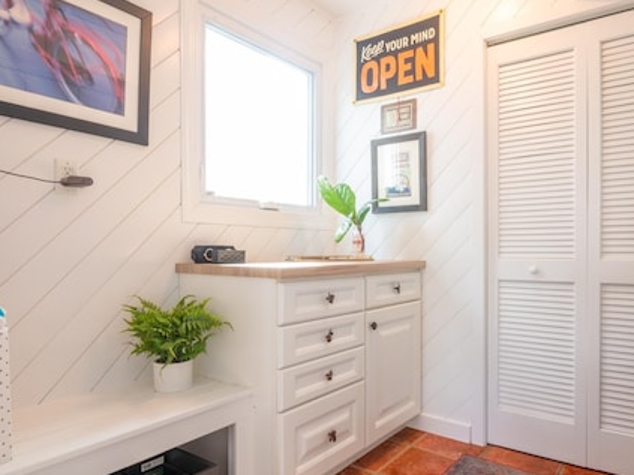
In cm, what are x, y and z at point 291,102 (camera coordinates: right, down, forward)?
(-14, -80, 263)

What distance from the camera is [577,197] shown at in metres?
1.94

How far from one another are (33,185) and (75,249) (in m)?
0.25

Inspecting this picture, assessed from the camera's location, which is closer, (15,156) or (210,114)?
(15,156)

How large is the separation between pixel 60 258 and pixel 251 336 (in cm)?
72

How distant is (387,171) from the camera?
2532 millimetres

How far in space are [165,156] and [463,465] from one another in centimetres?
192

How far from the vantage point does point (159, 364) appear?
1.69 m

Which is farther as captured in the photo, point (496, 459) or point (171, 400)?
point (496, 459)

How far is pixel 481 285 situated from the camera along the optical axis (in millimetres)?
2175

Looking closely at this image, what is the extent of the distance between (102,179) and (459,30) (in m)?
1.88

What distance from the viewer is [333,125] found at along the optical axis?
2782 mm

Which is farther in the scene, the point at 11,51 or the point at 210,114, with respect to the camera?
the point at 210,114

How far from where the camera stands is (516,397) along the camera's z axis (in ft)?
6.91

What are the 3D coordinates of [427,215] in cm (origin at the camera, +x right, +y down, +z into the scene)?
(62, -12, 239)

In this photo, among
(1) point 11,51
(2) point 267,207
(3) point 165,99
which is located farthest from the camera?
(2) point 267,207

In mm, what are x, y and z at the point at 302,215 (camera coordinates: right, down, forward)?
(-76, -129, 2551)

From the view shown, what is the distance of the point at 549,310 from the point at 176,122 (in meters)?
1.93

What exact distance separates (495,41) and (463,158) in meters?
0.61

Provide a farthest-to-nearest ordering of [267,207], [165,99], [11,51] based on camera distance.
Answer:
[267,207], [165,99], [11,51]

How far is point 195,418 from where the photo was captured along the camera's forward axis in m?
1.50

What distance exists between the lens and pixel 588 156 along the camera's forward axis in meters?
1.92

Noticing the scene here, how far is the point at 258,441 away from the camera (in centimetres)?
164
